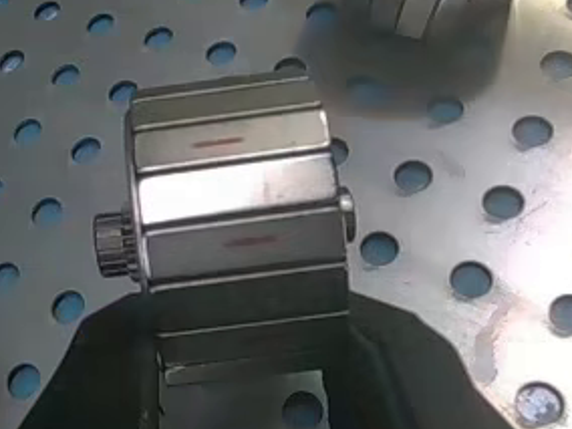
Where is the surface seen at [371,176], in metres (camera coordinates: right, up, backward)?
(0.014, 0.006, -0.142)

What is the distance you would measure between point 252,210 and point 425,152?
0.065 meters

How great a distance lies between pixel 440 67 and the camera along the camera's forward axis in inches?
6.01

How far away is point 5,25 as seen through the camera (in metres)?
0.174

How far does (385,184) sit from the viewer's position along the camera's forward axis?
0.141 m

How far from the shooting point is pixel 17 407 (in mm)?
124

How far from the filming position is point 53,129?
156 millimetres

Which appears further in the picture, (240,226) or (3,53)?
(3,53)

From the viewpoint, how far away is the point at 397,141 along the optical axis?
0.477 feet

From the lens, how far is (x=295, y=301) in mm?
90

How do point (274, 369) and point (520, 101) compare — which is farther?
point (520, 101)

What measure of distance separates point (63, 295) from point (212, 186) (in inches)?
2.40

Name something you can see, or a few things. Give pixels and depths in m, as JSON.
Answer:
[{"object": "metal roller", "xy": [234, 194], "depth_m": 0.086}]

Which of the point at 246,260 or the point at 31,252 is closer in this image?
the point at 246,260

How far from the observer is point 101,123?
0.155 m

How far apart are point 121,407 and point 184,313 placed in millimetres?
17

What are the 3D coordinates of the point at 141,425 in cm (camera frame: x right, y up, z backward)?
(-1.3, -2.0, -7.1)
